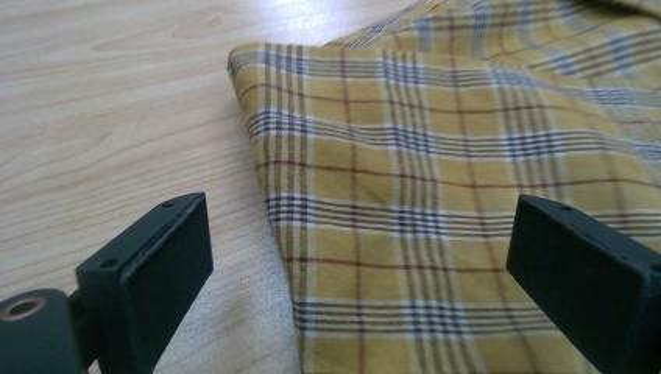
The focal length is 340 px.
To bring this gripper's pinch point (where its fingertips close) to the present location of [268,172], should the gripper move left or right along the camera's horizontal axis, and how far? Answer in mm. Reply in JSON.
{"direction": "left", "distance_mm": 29}

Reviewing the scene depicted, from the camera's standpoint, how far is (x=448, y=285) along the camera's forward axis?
10.5 cm

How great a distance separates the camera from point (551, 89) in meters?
0.14

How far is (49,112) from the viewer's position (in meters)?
0.15

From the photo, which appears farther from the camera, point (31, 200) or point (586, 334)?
point (31, 200)

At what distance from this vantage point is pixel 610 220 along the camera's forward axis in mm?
115

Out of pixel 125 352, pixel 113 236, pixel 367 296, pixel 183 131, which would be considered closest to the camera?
pixel 125 352

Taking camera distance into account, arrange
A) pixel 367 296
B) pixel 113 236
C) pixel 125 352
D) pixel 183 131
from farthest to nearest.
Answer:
pixel 183 131, pixel 113 236, pixel 367 296, pixel 125 352

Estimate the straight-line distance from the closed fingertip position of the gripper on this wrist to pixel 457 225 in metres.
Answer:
0.03

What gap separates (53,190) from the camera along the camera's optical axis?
13.1 centimetres

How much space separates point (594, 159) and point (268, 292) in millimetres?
124

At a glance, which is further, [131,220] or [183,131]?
[183,131]

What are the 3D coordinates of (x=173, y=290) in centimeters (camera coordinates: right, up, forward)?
(-3.3, -2.2, 7.2)

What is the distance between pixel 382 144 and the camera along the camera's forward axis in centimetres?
11.9

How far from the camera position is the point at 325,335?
94 millimetres

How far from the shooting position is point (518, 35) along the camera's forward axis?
0.547ft

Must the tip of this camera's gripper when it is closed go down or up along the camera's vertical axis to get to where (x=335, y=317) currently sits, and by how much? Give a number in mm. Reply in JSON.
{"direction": "down", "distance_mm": 29}

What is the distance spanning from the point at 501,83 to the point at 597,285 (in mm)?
96

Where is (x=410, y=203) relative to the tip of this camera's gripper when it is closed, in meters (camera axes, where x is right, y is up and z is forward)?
(0.018, 0.002, 0.001)

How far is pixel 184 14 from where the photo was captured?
188 mm

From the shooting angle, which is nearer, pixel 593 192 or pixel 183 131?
pixel 593 192

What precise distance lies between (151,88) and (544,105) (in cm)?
17.1

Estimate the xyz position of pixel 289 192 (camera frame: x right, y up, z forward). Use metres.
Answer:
(-0.013, -0.002, 0.105)

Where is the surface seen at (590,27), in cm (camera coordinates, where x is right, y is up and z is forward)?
(13.1, 8.1, 16.9)

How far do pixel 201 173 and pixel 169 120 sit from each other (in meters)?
0.03

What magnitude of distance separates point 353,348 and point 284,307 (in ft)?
0.09

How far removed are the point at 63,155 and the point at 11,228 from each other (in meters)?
0.03
